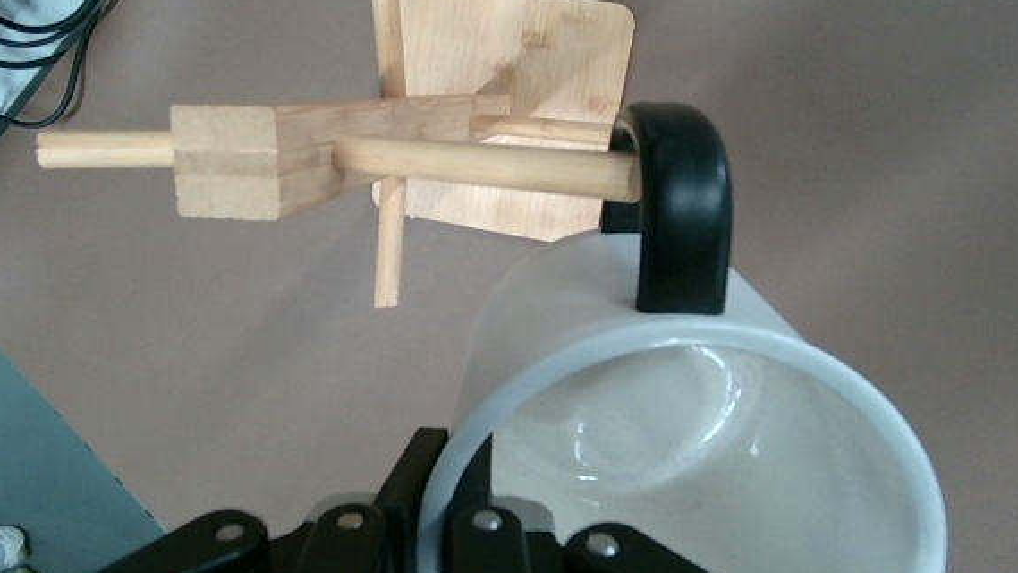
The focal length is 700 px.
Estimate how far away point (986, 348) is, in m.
0.448
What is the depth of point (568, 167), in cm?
15.1
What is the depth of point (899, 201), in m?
0.441
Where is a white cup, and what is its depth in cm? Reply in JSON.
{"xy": [711, 432], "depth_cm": 19.3}
